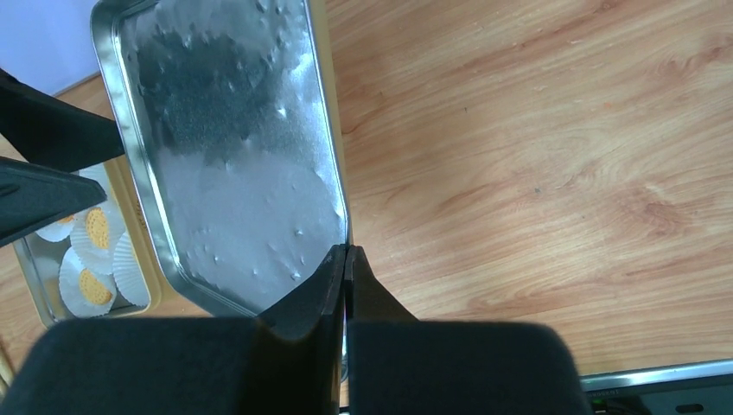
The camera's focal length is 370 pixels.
Give the depth of the surface at [61, 160] relative to the camera. -> Looks like 25.5 cm.
From where this photo was taken, how far away is the surface at [302, 302]? -> Roughly 8.8 cm.
Between the surface at [640, 123] and the surface at [56, 226], how far is it? -> About 57.9 cm, straight-line.
Please verify whether the lens is less than 50 cm from the surface at [640, 123]. (Y/N) -> Y.
Between the surface at [299, 293] and the surface at [56, 226], which is nearer the lens? -> The surface at [299, 293] sits closer.
Can you tell how far the surface at [245, 161] is from the camera? -> 18.7 cm.
What is the true 3D distance from the surface at [61, 160] to the surface at [299, 293]? -> Close to 25.6 cm.
Find the distance between the surface at [410, 155] and the camera. -> Looks like 30.7 cm.
